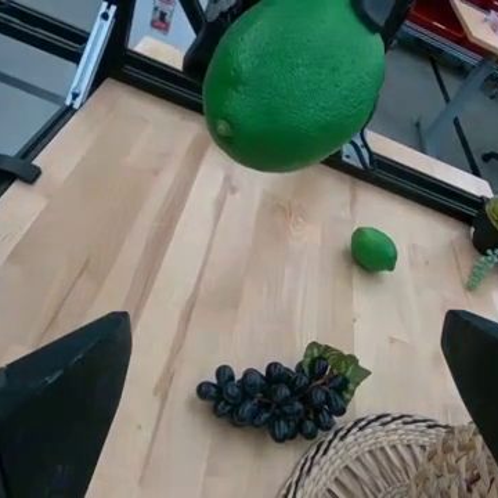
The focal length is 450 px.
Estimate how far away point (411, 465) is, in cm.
42.4
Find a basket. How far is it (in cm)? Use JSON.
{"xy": [396, 455], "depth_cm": 42.4}
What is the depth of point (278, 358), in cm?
45.5
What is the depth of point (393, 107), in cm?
300.9
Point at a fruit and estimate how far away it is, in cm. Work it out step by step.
Location: (374, 251)
Endpoints: (352, 249), (396, 249)
Span in pixels = 396 - 352 = 44 px
Real span ≈ 5.5 cm
Depth = focal length × real span / span in pixels = 450 × 5.5 / 44 = 56.2 cm
